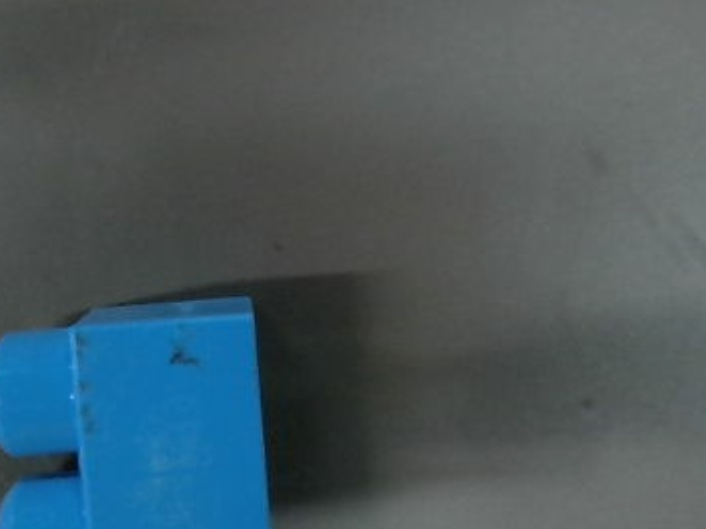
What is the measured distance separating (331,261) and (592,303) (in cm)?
6.5

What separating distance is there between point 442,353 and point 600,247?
4.6 centimetres

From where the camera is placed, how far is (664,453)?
23.9cm

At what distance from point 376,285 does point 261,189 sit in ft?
0.12

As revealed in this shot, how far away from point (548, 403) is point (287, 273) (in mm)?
72

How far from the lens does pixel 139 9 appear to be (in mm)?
209

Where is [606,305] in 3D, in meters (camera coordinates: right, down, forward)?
(0.062, 0.010, 0.232)

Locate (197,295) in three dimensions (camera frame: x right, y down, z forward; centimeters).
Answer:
(-3.6, 0.7, 21.9)

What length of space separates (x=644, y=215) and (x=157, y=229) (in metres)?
0.12

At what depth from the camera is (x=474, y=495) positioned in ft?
0.77

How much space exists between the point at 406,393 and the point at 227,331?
5.9 centimetres

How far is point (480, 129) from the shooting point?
0.730 feet

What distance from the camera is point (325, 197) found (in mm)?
220

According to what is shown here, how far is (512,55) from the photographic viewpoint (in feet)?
0.73

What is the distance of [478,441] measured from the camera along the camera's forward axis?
9.12 inches

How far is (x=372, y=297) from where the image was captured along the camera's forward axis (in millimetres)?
224

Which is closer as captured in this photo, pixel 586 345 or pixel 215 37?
pixel 215 37

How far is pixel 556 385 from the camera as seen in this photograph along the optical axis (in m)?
0.23

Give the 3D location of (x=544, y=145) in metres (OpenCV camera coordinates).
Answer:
(0.045, -0.028, 0.225)
